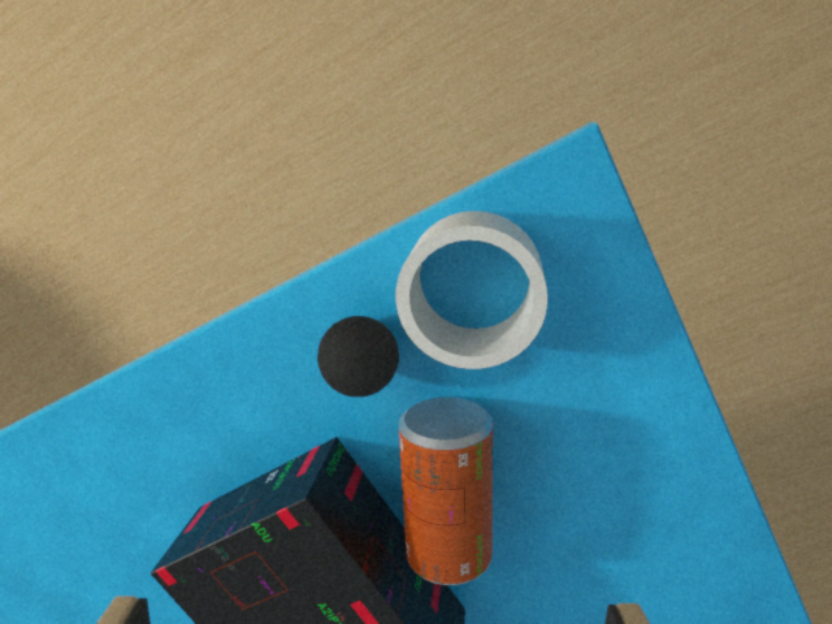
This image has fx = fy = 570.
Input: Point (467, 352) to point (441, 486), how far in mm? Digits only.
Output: 92
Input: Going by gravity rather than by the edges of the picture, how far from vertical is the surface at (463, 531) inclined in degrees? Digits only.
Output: 65
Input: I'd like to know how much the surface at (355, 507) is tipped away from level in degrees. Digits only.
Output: 90
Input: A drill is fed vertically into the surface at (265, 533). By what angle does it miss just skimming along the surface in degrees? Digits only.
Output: 90
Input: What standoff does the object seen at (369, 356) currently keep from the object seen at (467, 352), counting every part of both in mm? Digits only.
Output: 18
